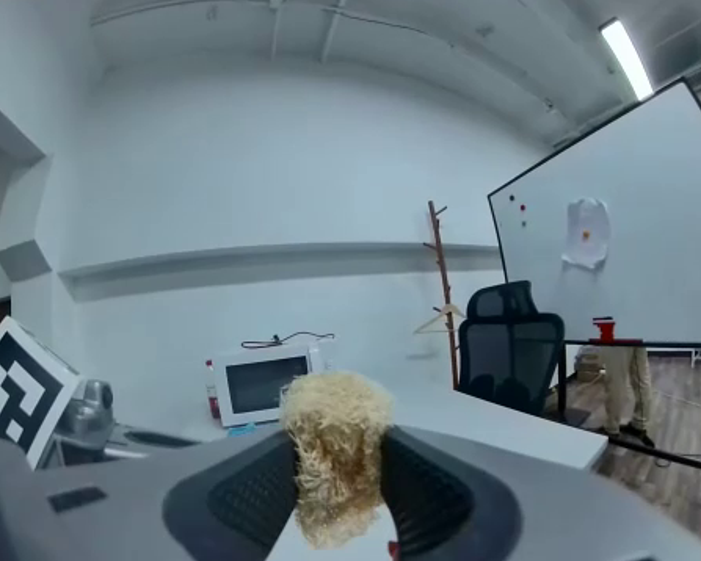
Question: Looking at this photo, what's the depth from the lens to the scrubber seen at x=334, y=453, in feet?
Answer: 0.3

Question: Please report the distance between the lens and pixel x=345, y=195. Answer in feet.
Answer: 4.3

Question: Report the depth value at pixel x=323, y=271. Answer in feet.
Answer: 4.3

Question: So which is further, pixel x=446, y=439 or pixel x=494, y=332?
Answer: pixel x=494, y=332

